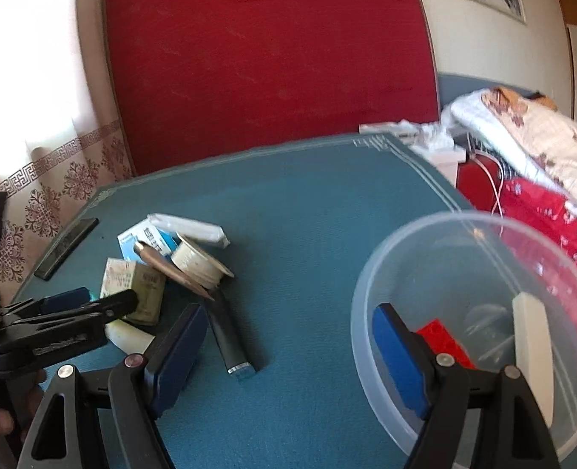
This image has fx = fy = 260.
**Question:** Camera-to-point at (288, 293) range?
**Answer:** ~22.2 cm

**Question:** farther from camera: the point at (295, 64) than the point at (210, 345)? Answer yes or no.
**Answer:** Yes

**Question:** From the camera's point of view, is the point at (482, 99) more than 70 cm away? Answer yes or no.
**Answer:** Yes

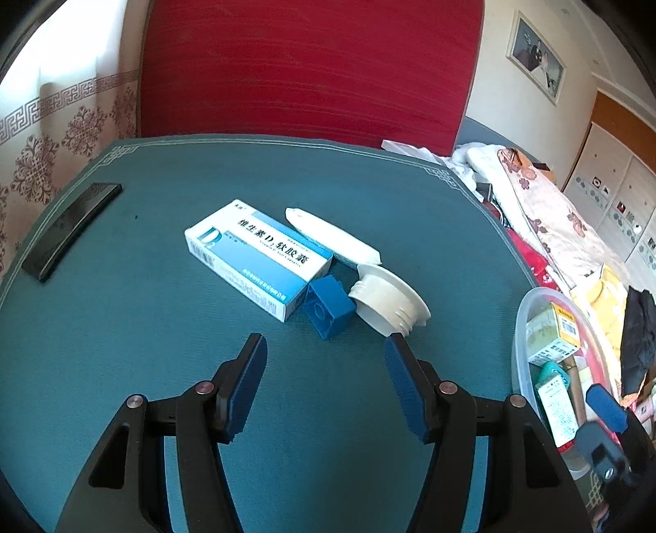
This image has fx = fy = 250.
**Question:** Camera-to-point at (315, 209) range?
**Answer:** ~28.2 cm

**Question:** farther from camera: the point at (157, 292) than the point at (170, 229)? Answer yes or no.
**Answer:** No

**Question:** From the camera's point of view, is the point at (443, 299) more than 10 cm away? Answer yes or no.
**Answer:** Yes

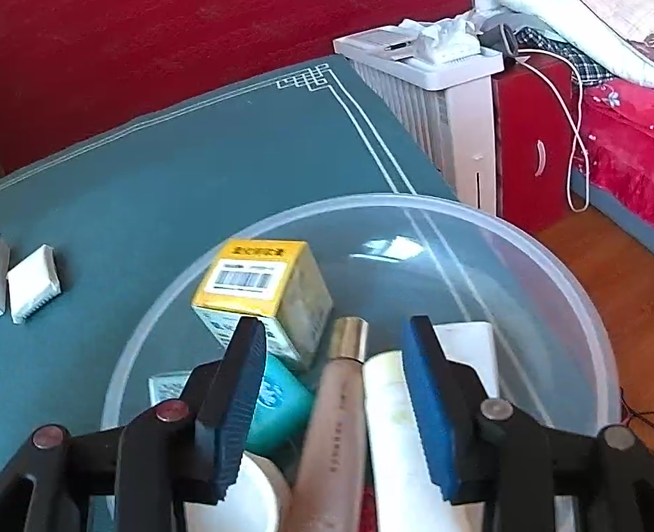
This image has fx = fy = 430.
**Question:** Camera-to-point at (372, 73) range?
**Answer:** ~100.5 cm

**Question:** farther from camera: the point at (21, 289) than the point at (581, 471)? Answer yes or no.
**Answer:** Yes

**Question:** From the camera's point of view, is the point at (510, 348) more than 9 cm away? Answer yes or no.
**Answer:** Yes

